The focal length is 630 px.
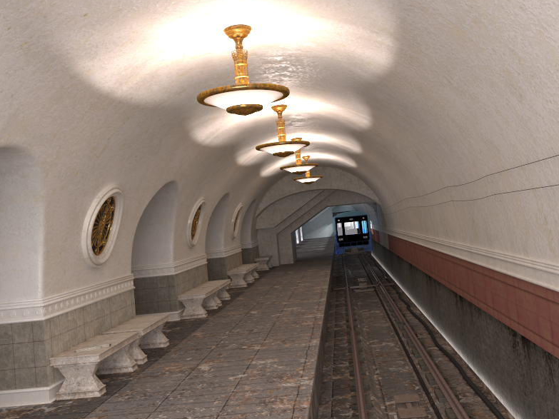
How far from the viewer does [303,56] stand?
8.03m

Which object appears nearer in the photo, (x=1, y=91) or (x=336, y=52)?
(x=1, y=91)

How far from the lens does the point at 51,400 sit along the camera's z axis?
774 cm

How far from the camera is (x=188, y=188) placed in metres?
13.6

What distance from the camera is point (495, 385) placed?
30.8ft

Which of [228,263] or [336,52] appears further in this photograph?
[228,263]

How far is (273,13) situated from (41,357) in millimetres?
4839

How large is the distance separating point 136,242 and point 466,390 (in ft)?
24.4

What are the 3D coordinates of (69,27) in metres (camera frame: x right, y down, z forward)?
(-1.79, -1.56, 5.44)

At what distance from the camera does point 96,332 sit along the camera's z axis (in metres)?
9.25

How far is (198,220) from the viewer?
51.7 ft

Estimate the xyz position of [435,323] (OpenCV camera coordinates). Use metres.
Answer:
(3.77, 2.75, 15.22)

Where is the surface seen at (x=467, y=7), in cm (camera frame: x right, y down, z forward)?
(135, -145, 444)

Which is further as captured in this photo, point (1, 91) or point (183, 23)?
point (183, 23)

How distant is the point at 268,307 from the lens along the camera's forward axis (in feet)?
47.0

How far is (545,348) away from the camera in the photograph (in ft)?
21.1

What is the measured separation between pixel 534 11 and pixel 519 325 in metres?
4.56

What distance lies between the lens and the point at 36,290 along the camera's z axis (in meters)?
7.74

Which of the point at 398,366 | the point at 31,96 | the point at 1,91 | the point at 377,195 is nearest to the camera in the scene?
the point at 1,91

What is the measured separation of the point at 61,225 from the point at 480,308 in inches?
249

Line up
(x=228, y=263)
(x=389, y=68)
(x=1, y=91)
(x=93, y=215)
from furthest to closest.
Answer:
(x=228, y=263) > (x=93, y=215) > (x=389, y=68) > (x=1, y=91)

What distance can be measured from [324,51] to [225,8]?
1.79m

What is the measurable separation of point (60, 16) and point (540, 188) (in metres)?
4.42
